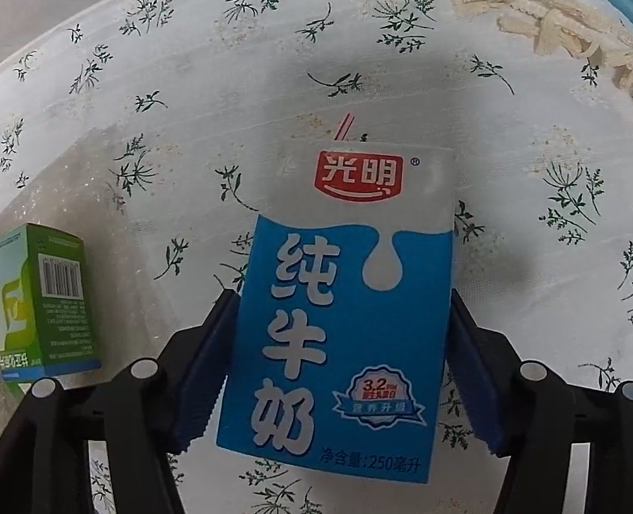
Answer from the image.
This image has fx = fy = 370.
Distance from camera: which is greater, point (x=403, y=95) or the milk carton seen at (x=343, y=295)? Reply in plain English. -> I'd go with point (x=403, y=95).
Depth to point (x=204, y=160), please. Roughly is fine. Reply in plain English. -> Around 7 in.
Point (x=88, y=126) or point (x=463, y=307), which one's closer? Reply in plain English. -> Point (x=463, y=307), I think.
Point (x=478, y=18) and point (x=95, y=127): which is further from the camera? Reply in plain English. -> Point (x=95, y=127) lies farther out.
